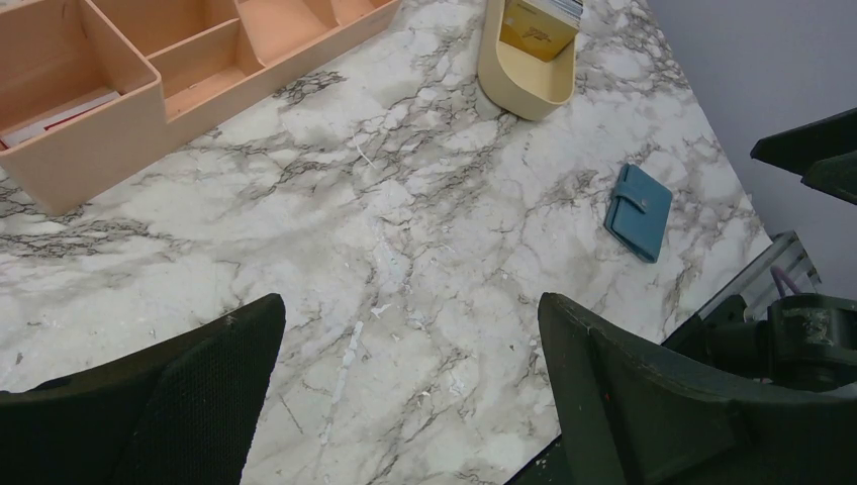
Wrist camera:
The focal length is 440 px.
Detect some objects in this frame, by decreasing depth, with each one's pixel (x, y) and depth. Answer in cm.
teal wallet: [637, 215], 50.5 cm
beige plastic container: [530, 87], 49.6 cm
yellow card box: [540, 30], 47.7 cm
beige plastic container: [179, 70], 29.1 cm

